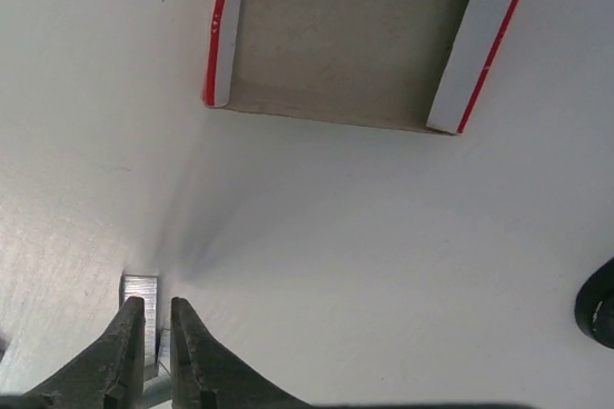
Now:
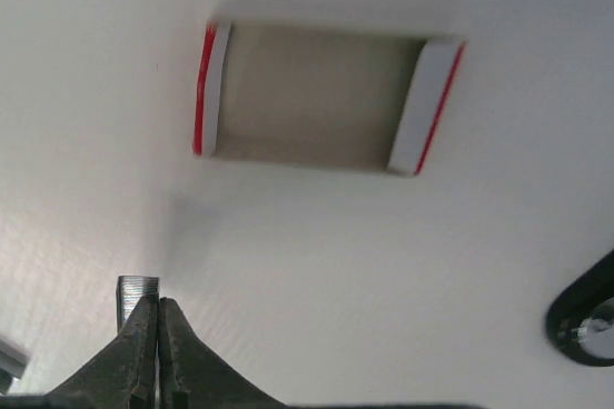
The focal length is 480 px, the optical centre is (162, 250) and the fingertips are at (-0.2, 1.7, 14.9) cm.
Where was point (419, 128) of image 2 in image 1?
[468, 73]
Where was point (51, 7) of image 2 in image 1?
out of view
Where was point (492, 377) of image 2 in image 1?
[510, 363]
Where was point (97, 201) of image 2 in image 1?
[89, 162]
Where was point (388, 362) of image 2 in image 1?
[401, 350]
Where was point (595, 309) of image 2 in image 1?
out of view
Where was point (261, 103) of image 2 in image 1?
[282, 45]
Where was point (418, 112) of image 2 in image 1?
[467, 54]
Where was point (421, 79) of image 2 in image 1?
[474, 10]
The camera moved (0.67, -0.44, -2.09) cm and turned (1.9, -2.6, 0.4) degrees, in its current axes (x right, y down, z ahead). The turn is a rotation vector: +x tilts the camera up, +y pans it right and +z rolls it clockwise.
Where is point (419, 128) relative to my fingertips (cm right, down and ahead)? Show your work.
Same point in image 1: (468, 73)
Lens distortion: small
Without the rotation = (468, 73) rotated by (-1.9, 2.6, -0.4) degrees = (494, 84)
Parallax in x = 494 - 419 = 75 px
Pixels from centre = 494 - 162 = 332 px
Depth = (focal length * move right - pixels from centre * move ahead) / parallax = (480 * 0.67 - 332 * (-2.09)) / 75 = (321.6 - (-693.88)) / 75 = 1015.48 / 75 = 13.5 cm
Right of the camera = (x - centre x) * depth / focal length = (419 - 162) * 13.5 / 480 = 7.2 cm
Down from the camera = (y - centre y) * depth / focal length = (128 - 250) * 13.5 / 480 = -3.4 cm
Offset = (right, down, depth) - fingertips = (7.2, -3.4, 13.5) - (-0.2, 1.7, 14.9) = (7.4, -5.1, -1.4) cm
Would the fingertips close on that exact spot? no
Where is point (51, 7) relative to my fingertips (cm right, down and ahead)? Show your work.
Same point in image 1: out of view, so can't triangulate
Depth by eye ~ 13.6 cm
Right of the camera = (x - centre x) * depth / focal length = (51 - 162) * 13.6 / 480 = -3.1 cm
Down from the camera = (y - centre y) * depth / focal length = (7 - 250) * 13.6 / 480 = -6.9 cm
Offset = (right, down, depth) - fingertips = (-3.1, -6.9, 13.6) - (-0.2, 1.7, 14.9) = (-2.9, -8.6, -1.3) cm
Would the fingertips close on that exact spot? no
